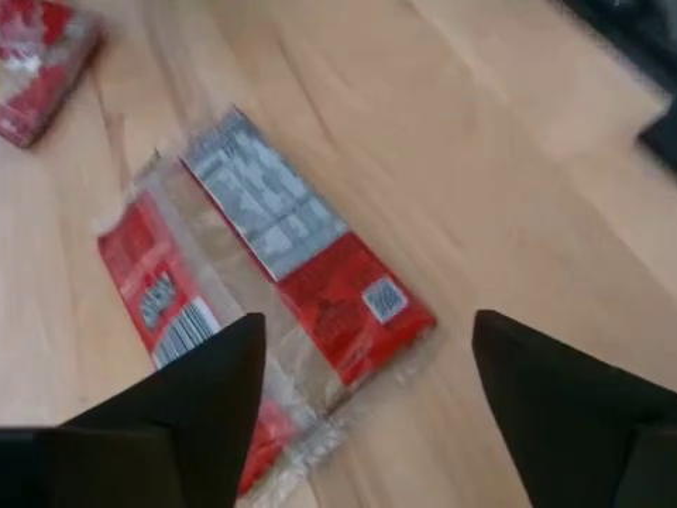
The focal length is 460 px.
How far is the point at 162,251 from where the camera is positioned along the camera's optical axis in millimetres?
220

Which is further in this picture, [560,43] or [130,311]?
[130,311]

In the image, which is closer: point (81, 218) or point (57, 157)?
point (81, 218)

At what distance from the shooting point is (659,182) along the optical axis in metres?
0.164

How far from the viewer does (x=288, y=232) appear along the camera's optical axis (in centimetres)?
19.6

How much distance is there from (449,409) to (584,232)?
8.1 centimetres

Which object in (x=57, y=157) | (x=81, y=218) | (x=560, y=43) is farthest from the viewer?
(x=57, y=157)

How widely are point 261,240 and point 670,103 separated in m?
0.167

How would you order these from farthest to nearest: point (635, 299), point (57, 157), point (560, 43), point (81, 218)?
1. point (57, 157)
2. point (81, 218)
3. point (560, 43)
4. point (635, 299)

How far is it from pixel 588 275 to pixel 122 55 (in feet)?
1.005

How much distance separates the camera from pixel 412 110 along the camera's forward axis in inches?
8.26

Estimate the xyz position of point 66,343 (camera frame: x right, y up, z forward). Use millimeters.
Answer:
(-141, -46, 232)

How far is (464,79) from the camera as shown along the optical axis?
206mm

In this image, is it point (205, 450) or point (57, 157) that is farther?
point (57, 157)

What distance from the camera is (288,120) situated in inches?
9.14

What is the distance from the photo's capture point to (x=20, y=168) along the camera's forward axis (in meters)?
0.299

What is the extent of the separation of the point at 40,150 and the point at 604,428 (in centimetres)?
34.5

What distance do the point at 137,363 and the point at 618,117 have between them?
0.231 metres

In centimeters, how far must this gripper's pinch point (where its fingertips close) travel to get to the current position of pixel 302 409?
7.0

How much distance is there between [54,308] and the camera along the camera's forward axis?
0.244m

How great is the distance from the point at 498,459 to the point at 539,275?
65 mm

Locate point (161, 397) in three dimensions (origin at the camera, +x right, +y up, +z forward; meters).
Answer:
(-0.026, -0.021, 0.066)

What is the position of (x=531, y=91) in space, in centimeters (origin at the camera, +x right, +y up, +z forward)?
(8.1, 6.8, 19.3)

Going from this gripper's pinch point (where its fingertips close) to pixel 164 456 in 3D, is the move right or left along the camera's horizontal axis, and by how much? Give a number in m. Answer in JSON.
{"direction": "left", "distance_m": 0.030}

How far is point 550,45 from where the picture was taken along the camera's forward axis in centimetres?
19.7

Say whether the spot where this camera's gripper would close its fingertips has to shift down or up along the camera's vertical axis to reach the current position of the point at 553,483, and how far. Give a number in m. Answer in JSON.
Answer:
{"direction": "down", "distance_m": 0.019}

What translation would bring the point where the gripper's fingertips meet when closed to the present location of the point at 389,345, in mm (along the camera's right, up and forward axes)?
(11, -13, 55)
